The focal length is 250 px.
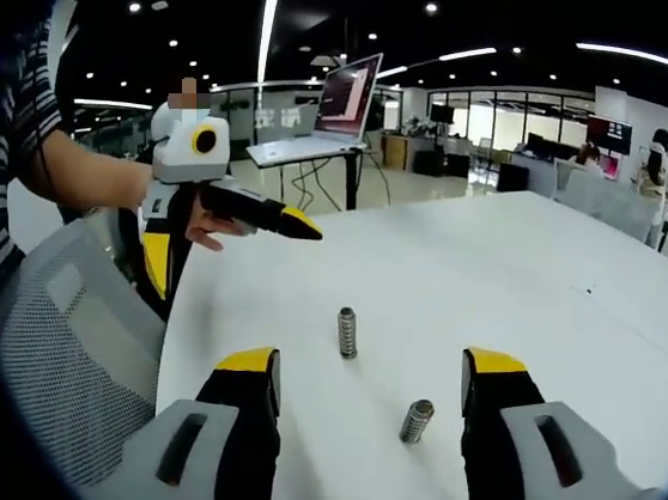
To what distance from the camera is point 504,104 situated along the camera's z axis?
12.407 feet

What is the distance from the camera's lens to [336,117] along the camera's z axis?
2.190ft

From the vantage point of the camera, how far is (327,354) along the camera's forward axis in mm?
236

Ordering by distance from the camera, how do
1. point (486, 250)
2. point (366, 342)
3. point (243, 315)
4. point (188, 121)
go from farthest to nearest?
point (486, 250)
point (243, 315)
point (366, 342)
point (188, 121)

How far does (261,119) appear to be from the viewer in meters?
4.70

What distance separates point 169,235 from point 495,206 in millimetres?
787

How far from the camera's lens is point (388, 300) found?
1.007 ft

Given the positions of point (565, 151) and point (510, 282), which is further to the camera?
point (565, 151)

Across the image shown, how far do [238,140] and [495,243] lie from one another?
5.48 m

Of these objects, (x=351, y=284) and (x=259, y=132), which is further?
(x=259, y=132)

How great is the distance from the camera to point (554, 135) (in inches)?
120.11

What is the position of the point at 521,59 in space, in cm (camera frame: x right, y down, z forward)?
(362.4, -388.0, 290.7)

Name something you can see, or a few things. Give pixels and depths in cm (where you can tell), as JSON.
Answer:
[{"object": "mesh chair", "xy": [66, 355]}, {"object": "laptop", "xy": [329, 116], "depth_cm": 70.9}]

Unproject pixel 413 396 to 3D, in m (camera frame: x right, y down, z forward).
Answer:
(0.064, 0.127, 0.183)

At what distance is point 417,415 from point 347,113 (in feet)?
2.22

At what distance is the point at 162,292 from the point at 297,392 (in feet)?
0.46

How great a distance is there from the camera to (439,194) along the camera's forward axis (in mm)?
3526

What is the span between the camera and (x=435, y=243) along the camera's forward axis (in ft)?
1.45
